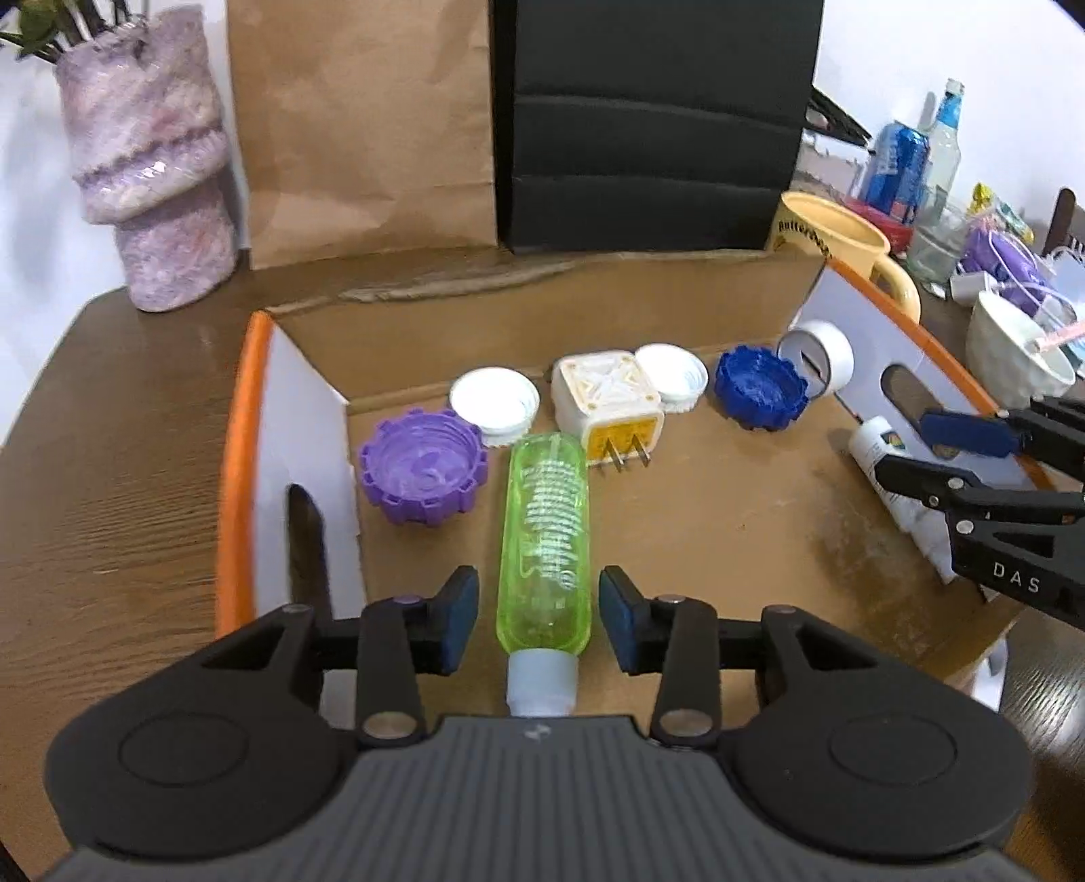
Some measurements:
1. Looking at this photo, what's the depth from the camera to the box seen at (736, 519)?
Approximately 21.9 cm
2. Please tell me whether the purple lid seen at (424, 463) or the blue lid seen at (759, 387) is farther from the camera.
The blue lid
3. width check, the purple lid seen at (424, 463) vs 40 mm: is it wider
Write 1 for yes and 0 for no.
1
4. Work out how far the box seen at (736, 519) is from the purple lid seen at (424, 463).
Approximately 14.1 cm
